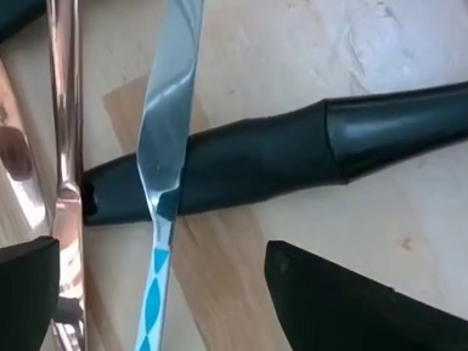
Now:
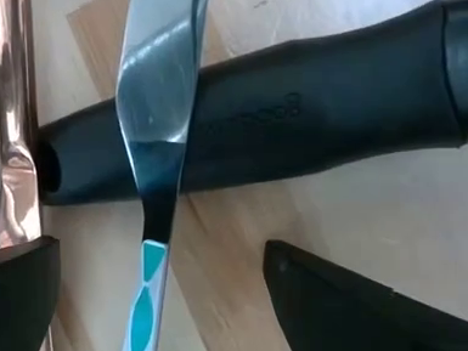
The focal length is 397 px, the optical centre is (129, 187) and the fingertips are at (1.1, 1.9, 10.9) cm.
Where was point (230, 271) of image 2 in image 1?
[216, 274]
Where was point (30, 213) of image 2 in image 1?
[75, 232]
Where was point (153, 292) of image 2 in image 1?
[161, 282]
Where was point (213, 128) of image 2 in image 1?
[199, 172]
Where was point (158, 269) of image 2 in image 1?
[164, 264]
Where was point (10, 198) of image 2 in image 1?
[60, 221]
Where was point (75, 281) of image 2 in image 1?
[106, 283]
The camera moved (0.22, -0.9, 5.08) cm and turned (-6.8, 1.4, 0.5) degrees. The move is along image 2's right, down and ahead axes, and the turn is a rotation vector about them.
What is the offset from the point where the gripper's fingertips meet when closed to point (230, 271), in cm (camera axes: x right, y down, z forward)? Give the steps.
Match in image 1: (216, 274)
Lens distortion: small
With the camera's turn undone = (216, 274) rotated by (6.8, -1.4, -0.5) degrees = (205, 225)
Disparity in y = 225 − 271 = -46 px
Pixels from centre = 225 − 187 = 38 px
Depth = (focal length × move down − pixels from centre × move ahead) ÷ disparity = (397 × (-0.9) − 38 × 5.08) ÷ (-46) = (-357.3 − 193.04) ÷ (-46) = -550.34 ÷ (-46) = 12.0 cm
Right of the camera = (x − centre x) × depth ÷ focal length = (230 − 129) × 12.0 ÷ 397 = 3.1 cm
Down from the camera = (y − centre y) × depth ÷ focal length = (271 − 187) × 12.0 ÷ 397 = 2.5 cm
From the fingertips = (right, down, depth) − fingertips = (3.1, 2.5, 12.0) − (1.1, 1.9, 10.9) = (2.0, 0.6, 1.1) cm
Between the fingers? maybe
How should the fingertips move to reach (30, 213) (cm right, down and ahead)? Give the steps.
Match in image 1: (75, 232)
Lens distortion: small
With the camera's turn undone = (75, 232) rotated by (6.8, -1.4, -0.5) degrees = (66, 185)
Disparity in x = 66 − 30 = 36 px
Pixels from centre = 66 − 129 = -63 px
Depth = (focal length × move right − pixels from centre × move ahead) ÷ disparity = (397 × 0.22 − (-63) × 5.08) ÷ 36 = (87.34 − (-320.04)) ÷ 36 = 407.38 ÷ 36 = 11.3 cm
Right of the camera = (x − centre x) × depth ÷ focal length = (30 − 129) × 11.3 ÷ 397 = -2.8 cm
Down from the camera = (y − centre y) × depth ÷ focal length = (213 − 187) × 11.3 ÷ 397 = 0.7 cm
From the fingertips = (right, down, depth) − fingertips = (-2.8, 0.7, 11.3) − (1.1, 1.9, 10.9) = (-3.9, -1.2, 0.4) cm
Between the fingers? maybe
